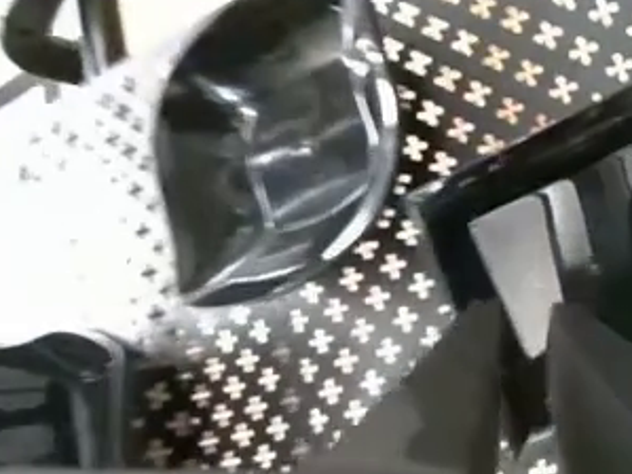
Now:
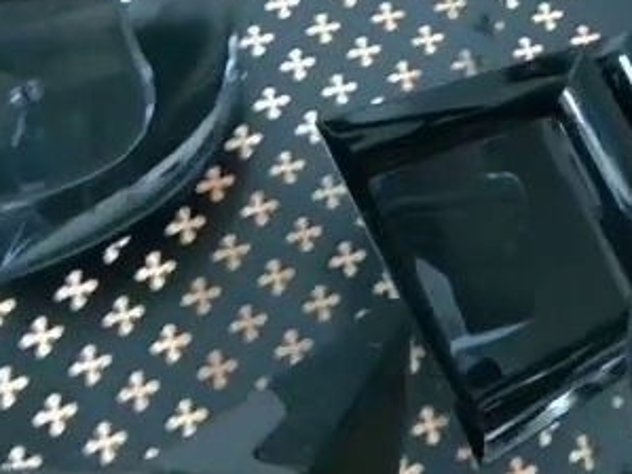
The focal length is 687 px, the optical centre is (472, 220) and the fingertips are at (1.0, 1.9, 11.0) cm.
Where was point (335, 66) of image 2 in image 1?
[507, 91]
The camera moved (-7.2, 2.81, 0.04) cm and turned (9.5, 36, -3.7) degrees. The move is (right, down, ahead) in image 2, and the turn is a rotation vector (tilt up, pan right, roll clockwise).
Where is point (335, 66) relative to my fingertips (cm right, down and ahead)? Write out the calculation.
Same point in image 1: (507, 91)
Lens distortion: small
With the camera's turn undone = (507, 91) rotated by (-9.5, -36, 3.7) degrees = (34, 184)
Parallax in x = 34 - 335 = -301 px
Pixels from centre = 34 - 472 = -438 px
Depth = (focal length · move right - pixels from centre · move ahead) / parallax = (687 · (-7.2) - (-438) · 0.04) / (-301) = (-4946.4 - (-17.52)) / (-301) = -4928.88 / (-301) = 16.4 cm
Right of the camera = (x - centre x) · depth / focal length = (335 - 472) · 16.4 / 687 = -3.3 cm
Down from the camera = (y - centre y) · depth / focal length = (66 - 220) · 16.4 / 687 = -3.7 cm
From the fingertips = (right, down, depth) - fingertips = (-3.3, -3.7, 16.4) - (1.0, 1.9, 11.0) = (-4.3, -5.6, 5.4) cm
Is that point where the fingertips would close? no
